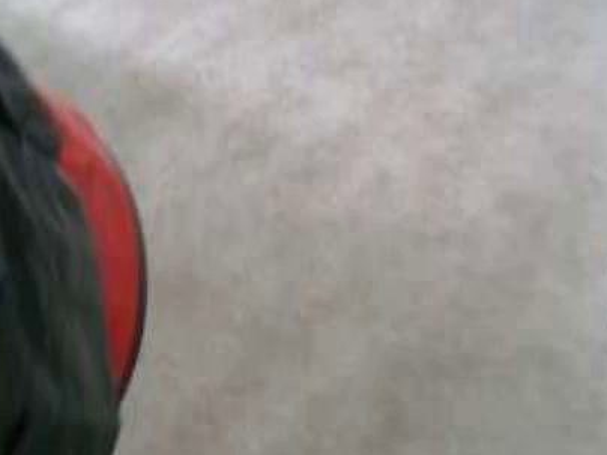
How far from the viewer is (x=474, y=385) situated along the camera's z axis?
0.636 m

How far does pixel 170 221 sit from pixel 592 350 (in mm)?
494

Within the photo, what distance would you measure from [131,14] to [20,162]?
1154 millimetres

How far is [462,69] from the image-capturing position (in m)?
1.016

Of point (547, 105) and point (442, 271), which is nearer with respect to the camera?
point (442, 271)

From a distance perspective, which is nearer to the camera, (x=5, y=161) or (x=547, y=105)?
(x=5, y=161)

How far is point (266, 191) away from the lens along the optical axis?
897mm

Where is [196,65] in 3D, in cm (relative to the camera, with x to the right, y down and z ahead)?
(-17.5, -19.4, 118.2)

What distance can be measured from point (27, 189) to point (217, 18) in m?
1.051

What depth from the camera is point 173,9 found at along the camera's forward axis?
1.360 metres

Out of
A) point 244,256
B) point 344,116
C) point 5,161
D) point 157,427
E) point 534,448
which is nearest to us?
point 5,161

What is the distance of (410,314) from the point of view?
27.99 inches

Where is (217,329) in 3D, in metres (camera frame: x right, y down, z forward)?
(-0.090, 0.079, 0.744)

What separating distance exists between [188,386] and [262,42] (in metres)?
0.604

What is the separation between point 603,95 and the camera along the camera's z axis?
2.988ft

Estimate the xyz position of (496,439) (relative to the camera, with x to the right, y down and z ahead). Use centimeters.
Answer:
(15.5, 12.9, 59.4)

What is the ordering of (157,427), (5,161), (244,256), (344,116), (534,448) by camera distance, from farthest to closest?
(344,116)
(244,256)
(157,427)
(534,448)
(5,161)

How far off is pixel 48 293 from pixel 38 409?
36 millimetres

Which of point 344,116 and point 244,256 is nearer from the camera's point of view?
point 244,256

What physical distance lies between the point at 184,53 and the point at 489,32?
48.8 centimetres

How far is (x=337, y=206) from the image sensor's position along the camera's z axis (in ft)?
2.793

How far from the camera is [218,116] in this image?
105.1 centimetres

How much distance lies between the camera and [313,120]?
994 mm
